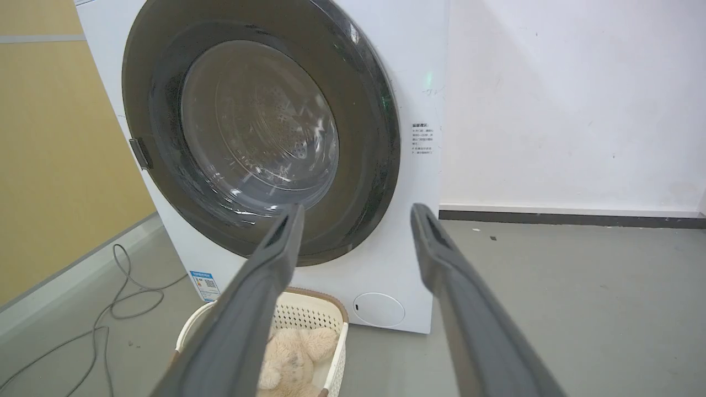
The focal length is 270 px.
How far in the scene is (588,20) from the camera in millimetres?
658

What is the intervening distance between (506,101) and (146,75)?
34.38 inches

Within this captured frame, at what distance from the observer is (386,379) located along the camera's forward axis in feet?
1.799

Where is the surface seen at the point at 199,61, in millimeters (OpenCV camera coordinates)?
(-245, -217, 427)

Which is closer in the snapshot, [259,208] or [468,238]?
[259,208]

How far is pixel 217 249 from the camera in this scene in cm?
61.9

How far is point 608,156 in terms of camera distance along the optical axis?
0.799m

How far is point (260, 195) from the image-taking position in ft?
1.855

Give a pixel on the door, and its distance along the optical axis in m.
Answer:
[259,127], 0.505 m

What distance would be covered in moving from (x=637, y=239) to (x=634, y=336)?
428 millimetres

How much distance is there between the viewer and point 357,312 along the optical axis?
0.611 meters

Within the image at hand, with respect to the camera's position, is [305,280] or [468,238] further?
[468,238]

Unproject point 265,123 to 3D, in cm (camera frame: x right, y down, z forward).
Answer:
(-16.0, -13.4, 49.7)

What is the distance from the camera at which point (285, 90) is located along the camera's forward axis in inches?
17.53

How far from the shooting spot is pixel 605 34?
0.663 metres

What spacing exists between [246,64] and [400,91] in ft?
0.819

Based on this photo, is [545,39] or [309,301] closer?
[309,301]

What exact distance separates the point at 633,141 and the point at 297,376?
1.092 m
